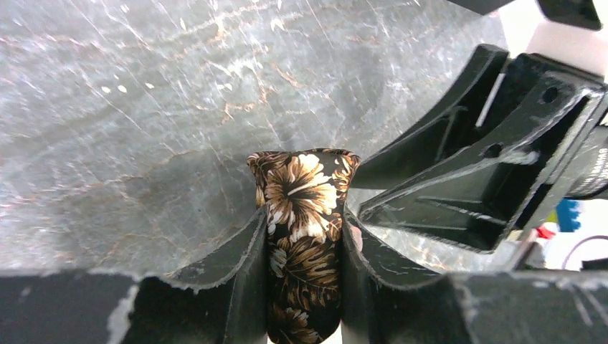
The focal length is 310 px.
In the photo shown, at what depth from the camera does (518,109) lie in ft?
0.49

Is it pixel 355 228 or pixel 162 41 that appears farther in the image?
pixel 162 41

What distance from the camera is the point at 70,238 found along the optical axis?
5.32 inches

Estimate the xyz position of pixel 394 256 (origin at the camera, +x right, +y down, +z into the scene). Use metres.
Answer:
(0.023, 0.023, 0.085)

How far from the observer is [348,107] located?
0.877 ft

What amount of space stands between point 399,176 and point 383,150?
2.4 cm

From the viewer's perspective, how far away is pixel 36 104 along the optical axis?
0.13 meters

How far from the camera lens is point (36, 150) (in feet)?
0.43

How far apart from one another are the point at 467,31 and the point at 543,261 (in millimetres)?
404

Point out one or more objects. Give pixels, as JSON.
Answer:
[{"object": "tie", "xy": [305, 193]}]

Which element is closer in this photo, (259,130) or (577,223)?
(259,130)

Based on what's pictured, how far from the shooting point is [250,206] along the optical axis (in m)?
0.19

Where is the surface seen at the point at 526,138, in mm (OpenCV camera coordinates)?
(101, -16, 142)

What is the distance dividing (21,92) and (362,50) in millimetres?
251

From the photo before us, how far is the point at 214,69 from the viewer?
0.19 meters

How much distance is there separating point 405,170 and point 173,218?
0.487ft

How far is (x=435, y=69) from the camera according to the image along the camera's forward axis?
38.5 cm

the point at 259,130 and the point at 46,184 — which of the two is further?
the point at 259,130
